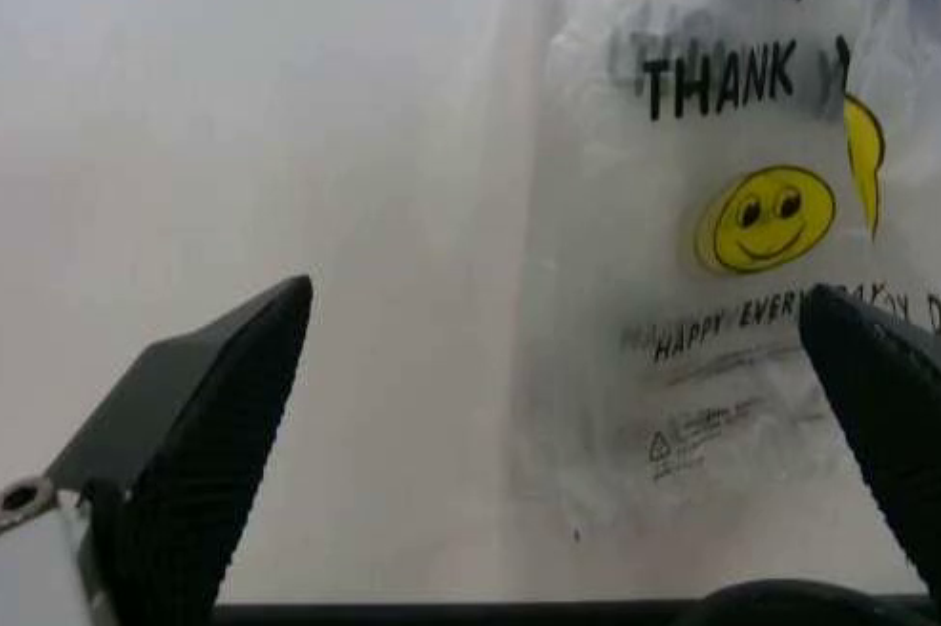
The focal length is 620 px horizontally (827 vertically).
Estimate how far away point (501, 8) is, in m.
0.443
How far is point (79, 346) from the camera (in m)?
0.480
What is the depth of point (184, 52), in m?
0.428
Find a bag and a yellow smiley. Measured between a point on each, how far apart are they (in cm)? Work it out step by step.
Bag: pixel (695, 199), depth: about 43.2 cm
Yellow smiley: pixel (777, 212), depth: about 47.2 cm
Gap in the image plane: about 7.5 cm
Depth gap = 47.2 - 43.2 = 4.0 cm
Total distance = sqrt(gap in the image plane^2 + depth gap^2) = sqrt(7.5^2 + 4.0^2) = 8.5 cm
